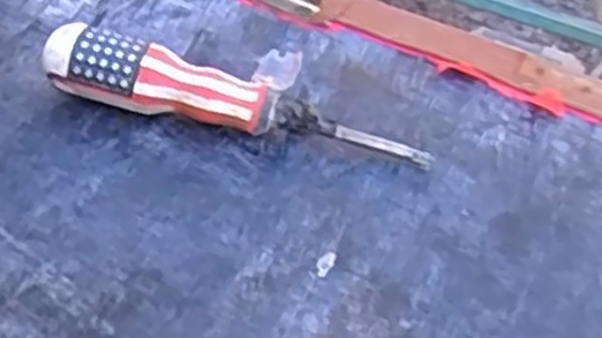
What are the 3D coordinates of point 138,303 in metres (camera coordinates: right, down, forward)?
(-0.067, 0.056, 0.372)

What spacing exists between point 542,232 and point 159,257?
0.570 ft

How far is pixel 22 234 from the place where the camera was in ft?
1.282

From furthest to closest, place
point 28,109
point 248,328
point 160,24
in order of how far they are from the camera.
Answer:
1. point 160,24
2. point 28,109
3. point 248,328

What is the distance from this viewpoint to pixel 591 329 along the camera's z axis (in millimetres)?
380

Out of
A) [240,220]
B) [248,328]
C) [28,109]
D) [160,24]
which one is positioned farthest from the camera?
[160,24]

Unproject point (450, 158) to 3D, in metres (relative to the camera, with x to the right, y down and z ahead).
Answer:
(0.074, -0.005, 0.445)

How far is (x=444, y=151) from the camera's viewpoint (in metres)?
0.448

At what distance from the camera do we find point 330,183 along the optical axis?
0.429 meters

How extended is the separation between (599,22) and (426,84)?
0.682m

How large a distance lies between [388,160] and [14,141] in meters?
0.181

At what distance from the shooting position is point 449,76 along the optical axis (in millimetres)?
486

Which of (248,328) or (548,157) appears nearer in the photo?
(248,328)

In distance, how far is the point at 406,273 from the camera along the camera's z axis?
394 millimetres

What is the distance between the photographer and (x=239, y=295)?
0.378m

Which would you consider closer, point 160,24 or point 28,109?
point 28,109

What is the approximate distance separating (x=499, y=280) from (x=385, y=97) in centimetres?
12.5

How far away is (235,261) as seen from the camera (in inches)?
15.37

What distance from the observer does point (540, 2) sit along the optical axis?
112.5 cm

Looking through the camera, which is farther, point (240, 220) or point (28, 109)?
point (28, 109)

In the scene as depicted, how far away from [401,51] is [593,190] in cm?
13.0

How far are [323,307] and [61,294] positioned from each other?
108mm

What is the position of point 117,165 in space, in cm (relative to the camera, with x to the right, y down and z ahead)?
(-8.7, -0.2, 42.2)
